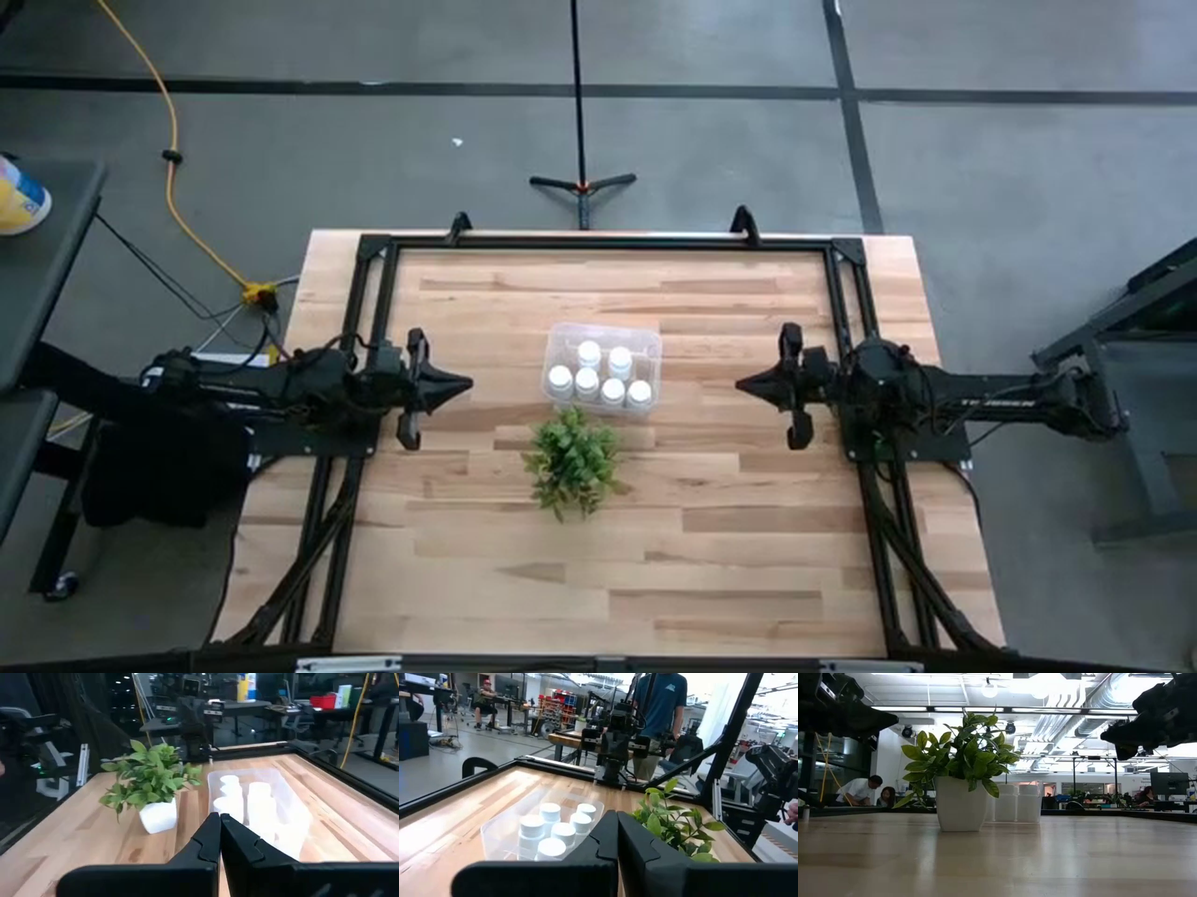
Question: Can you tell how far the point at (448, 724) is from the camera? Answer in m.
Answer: 4.15 meters

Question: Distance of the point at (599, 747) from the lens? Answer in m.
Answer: 0.58 meters

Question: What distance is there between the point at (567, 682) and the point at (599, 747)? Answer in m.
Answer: 4.12 meters

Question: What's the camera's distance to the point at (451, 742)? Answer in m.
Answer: 3.49 meters

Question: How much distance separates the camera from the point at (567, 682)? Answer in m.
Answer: 4.12 meters

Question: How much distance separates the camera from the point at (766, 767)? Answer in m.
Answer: 0.76 meters

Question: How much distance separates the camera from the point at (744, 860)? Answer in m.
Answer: 0.46 meters

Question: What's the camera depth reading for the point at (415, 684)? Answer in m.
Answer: 3.17 meters

